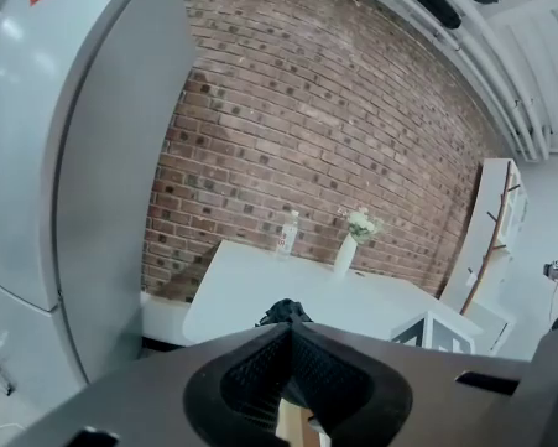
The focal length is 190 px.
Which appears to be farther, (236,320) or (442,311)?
(442,311)

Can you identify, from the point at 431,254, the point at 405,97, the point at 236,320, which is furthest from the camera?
the point at 431,254

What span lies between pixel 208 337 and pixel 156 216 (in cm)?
68.4

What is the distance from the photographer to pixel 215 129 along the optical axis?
29.32 inches

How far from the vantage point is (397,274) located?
43.50 inches

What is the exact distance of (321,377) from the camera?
0.220 ft

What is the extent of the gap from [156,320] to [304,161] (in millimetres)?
1091

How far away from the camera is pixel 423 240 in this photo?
110.1 centimetres

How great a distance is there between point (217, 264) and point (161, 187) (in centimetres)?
46.1

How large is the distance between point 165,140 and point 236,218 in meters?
0.471

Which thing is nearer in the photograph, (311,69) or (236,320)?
(236,320)

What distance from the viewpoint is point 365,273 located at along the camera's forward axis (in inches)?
39.39

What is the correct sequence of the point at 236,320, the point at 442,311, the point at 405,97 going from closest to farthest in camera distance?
1. the point at 236,320
2. the point at 442,311
3. the point at 405,97

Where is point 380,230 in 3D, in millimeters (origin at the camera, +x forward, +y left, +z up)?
(1004, -591, -40)

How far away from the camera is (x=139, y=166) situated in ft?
1.736

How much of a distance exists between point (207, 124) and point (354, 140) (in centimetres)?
70.2

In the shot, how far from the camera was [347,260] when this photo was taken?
816mm

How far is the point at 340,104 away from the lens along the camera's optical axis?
820 mm

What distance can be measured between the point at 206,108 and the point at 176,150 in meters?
0.222

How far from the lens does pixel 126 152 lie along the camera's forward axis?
17.03 inches

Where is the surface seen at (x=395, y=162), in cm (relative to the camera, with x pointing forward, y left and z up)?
(93.9, -66.0, 35.4)

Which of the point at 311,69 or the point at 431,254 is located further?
the point at 431,254

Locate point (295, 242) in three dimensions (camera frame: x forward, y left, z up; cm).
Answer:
(91.7, -7.9, -9.2)
